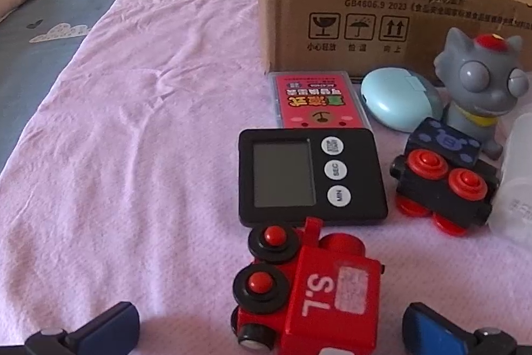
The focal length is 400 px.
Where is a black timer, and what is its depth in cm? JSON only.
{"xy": [295, 173], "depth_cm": 18.9}
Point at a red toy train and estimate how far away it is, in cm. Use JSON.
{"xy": [307, 295], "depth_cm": 12.7}
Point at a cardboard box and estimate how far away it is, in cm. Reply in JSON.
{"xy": [358, 5], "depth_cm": 22.9}
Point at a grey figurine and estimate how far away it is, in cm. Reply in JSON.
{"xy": [481, 76], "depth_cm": 18.7}
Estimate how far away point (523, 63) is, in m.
0.260
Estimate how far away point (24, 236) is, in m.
0.177
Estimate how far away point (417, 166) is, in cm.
17.2
